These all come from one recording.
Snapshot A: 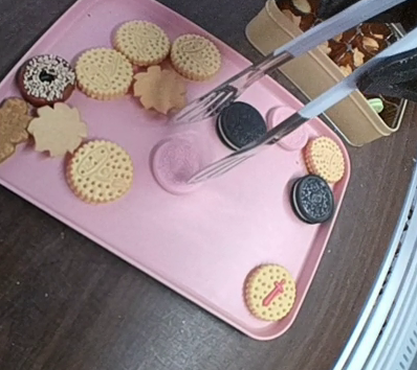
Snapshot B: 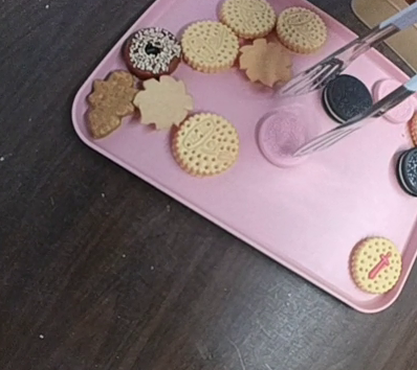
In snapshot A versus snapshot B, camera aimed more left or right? Right.
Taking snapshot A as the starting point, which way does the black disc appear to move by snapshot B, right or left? Right.
